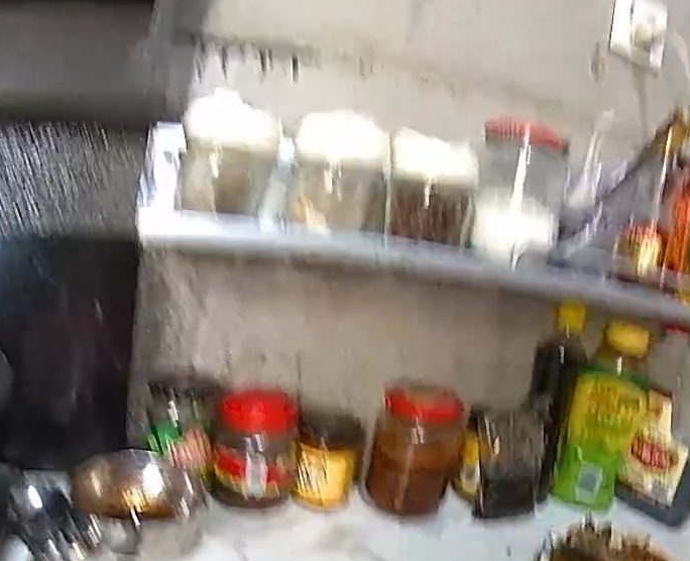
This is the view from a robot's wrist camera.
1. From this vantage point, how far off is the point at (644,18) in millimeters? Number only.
693
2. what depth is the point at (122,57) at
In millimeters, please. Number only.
525
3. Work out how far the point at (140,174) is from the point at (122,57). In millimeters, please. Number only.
119
